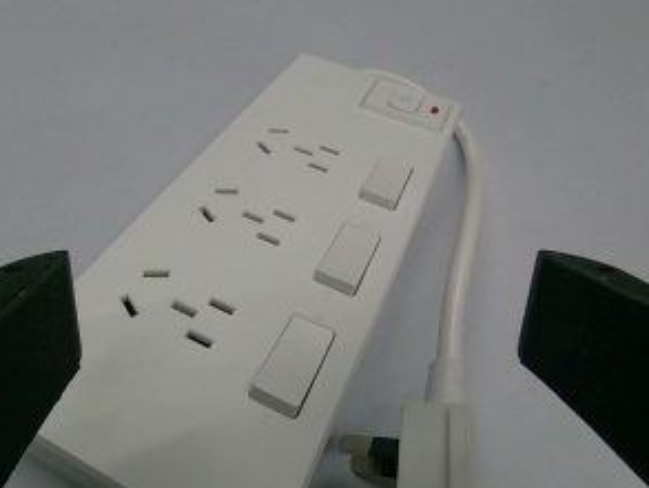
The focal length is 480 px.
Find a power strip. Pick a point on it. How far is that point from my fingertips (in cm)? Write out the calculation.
Where the fingertips would meet: at (311, 275), depth ≈ 11.2 cm
Power strip: at (264, 289), depth ≈ 14.9 cm
Forward = object depth - fingertip depth = 14.9 - 11.2 = 3.7 cm
Right of the fingertips ≈ -1.1 cm
Down from the fingertips ≈ 0.5 cm
Straight-line distance = √(forward² + right² + down²) = √(3.7² + (-1.1)² + 0.5²) = 3.9 cm
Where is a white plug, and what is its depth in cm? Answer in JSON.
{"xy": [417, 471], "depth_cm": 11.1}
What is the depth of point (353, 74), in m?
0.24
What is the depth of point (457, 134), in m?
0.24
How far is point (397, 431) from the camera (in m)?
0.15
